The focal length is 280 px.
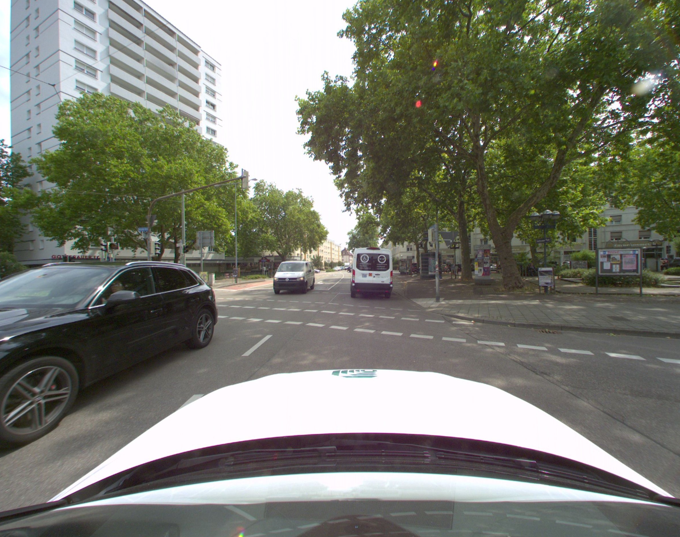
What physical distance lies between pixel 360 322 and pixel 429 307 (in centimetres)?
400

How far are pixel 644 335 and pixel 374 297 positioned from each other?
978 cm

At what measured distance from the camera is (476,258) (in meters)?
19.1

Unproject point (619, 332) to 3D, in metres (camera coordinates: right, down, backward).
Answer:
(6.47, 1.48, -6.20)

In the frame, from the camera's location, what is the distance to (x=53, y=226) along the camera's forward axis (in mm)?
26417

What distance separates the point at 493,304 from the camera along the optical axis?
33.5 feet

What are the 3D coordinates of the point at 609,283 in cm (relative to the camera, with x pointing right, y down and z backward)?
(1404, 75, -1396)

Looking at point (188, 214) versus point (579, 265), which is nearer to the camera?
point (579, 265)

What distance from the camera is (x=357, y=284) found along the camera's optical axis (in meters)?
12.7

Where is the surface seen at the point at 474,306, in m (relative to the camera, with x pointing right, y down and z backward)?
(4.89, 1.37, -9.92)

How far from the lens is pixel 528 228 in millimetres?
25825

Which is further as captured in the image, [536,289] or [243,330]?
[536,289]

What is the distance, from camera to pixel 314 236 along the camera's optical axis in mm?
51437

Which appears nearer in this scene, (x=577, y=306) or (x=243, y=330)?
(x=243, y=330)

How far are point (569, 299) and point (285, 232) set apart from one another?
181 ft

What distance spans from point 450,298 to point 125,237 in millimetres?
43338

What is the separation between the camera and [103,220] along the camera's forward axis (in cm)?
2757

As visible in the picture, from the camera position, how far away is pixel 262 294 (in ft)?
53.6

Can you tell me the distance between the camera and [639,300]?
9591mm

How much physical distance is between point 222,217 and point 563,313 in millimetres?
32361

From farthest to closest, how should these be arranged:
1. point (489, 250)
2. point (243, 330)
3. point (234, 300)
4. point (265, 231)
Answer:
point (265, 231) → point (489, 250) → point (234, 300) → point (243, 330)

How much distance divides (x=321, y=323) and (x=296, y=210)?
56102 millimetres

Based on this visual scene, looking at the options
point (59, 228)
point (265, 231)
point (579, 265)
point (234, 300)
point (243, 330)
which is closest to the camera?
point (243, 330)
